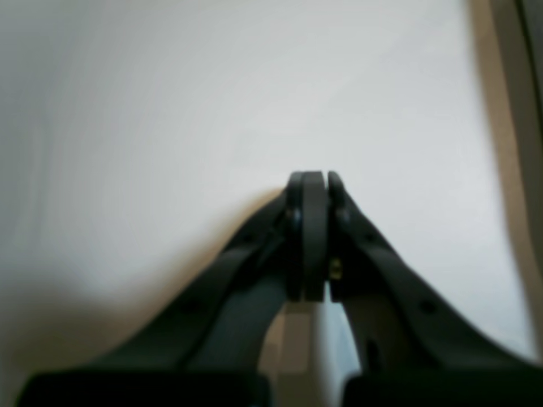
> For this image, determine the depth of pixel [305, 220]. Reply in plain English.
Pixel [305, 220] sits about 3.9 inches away.
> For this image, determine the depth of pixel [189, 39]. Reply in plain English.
Pixel [189, 39] sits about 5.7 inches away.
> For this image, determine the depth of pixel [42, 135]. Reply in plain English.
Pixel [42, 135] sits about 6.1 inches away.
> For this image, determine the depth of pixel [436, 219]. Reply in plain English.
Pixel [436, 219] sits about 5.1 inches away.
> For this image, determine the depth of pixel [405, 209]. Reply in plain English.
Pixel [405, 209] sits about 5.2 inches away.
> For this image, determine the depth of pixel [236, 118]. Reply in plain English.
Pixel [236, 118] sits about 5.6 inches away.
